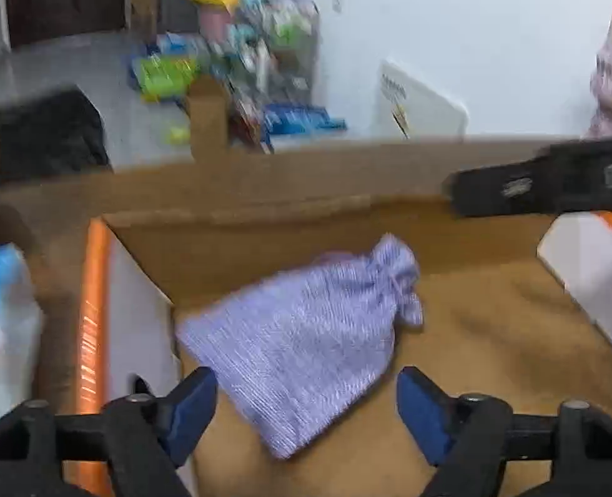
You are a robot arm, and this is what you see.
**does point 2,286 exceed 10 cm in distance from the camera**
yes

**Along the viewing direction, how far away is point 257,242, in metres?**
0.253 m

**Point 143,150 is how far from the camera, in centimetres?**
199.6 cm

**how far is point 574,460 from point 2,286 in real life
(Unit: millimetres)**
233 mm

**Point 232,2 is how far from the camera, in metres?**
1.987 m

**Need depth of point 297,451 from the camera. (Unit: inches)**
7.9 in

